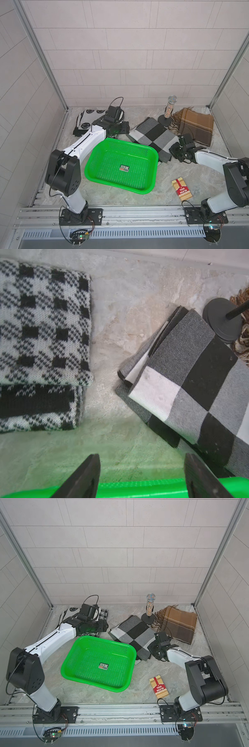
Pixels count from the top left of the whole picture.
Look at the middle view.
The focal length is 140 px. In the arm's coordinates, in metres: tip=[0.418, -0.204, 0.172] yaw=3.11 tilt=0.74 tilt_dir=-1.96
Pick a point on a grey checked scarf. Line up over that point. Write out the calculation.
Grey checked scarf: at (197, 382)
Spot straight below the gripper: (118, 427)
Gap right in the image ~ 0.151 m
Gap up in the image ~ 0.075 m
Image right, in the arm's axes = (cos(yaw), sin(yaw)) = (cos(3.11), sin(3.11)) = (-1.000, 0.032)
Image up, in the arm's axes = (-sin(yaw), cos(yaw)) = (-0.032, -1.000)
Move = gap right * image right + gap up * image up = 0.151 * (-1.000, 0.032) + 0.075 * (-0.032, -1.000) = (-0.153, -0.070) m
Goal = tip + move = (0.418, -0.204) + (-0.153, -0.070) = (0.265, -0.274) m
Distance to move = sqrt((-0.153)**2 + (-0.070)**2) = 0.168 m
Already lined up (within 0.02 m)? 0.168 >= 0.02, so no
